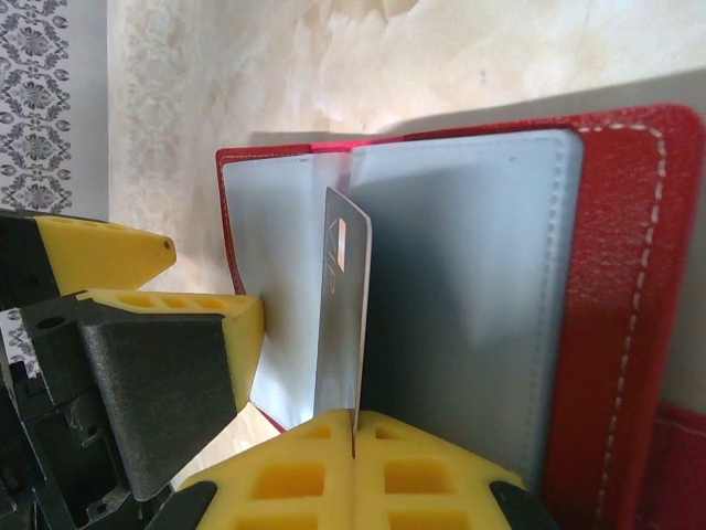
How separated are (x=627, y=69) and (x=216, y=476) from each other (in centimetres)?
9.0

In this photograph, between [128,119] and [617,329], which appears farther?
[128,119]

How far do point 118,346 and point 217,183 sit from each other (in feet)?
0.407

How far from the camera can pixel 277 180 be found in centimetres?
15.2

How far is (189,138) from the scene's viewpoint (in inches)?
9.94

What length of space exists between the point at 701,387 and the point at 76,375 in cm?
13.0

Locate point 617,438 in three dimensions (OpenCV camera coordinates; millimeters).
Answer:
(43, 27, 70)

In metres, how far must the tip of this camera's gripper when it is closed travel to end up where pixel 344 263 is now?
0.038

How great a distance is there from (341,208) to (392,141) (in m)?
0.022

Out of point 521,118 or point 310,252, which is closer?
point 521,118

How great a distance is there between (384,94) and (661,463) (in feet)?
0.322

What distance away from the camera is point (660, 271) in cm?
6.3

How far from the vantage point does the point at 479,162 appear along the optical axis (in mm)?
85

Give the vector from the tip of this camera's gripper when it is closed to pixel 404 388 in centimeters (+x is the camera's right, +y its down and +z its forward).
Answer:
(1.2, -0.6, 1.5)

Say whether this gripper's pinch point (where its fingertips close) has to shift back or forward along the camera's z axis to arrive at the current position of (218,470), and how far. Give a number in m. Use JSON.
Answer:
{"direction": "back", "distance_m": 0.026}

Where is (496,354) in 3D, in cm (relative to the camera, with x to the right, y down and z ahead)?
(2.8, 1.7, 8.6)

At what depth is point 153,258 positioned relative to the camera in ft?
0.754

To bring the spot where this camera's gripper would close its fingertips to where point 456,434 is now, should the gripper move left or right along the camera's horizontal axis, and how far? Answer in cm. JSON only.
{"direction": "right", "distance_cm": 2.2}

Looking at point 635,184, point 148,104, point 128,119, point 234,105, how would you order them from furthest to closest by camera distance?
point 128,119
point 148,104
point 234,105
point 635,184

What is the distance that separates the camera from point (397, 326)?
109 mm

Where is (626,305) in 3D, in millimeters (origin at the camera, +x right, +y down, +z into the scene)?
(43, 6, 67)

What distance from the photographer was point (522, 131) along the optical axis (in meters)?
0.079

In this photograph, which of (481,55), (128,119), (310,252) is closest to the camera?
(481,55)

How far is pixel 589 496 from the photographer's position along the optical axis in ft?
0.242

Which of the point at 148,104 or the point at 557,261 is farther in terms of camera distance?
the point at 148,104

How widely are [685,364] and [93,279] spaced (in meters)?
0.233

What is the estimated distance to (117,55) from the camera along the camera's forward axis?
17.17 inches
